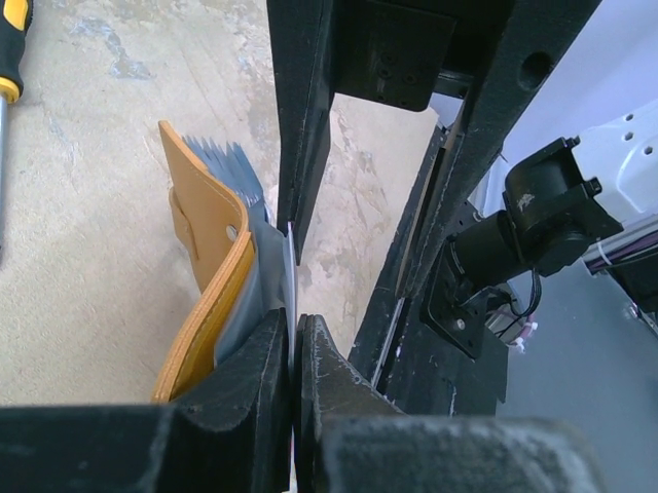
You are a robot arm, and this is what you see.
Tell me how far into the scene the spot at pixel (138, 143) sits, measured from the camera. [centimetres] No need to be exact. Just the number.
29
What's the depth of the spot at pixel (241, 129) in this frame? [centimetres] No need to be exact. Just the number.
35
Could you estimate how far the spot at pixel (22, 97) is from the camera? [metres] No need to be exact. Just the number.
0.25
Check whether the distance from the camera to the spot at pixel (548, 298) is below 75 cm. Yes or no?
yes
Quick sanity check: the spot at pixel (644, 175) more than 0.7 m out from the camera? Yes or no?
no
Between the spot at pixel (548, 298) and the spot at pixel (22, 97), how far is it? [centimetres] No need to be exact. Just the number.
56
